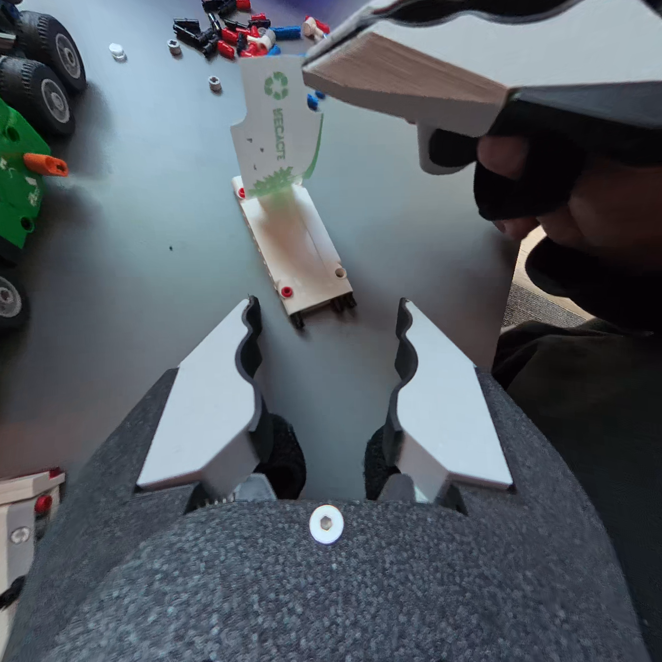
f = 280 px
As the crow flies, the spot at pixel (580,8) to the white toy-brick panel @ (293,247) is 5.0 inches.
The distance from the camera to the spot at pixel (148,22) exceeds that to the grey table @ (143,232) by 1.5 inches.
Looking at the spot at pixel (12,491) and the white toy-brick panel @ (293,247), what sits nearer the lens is the spot at pixel (12,491).
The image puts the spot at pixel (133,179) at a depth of 6.2 inches.
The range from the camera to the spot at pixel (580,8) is 2.9 inches.
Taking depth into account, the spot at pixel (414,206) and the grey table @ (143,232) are 6.5 inches apart.
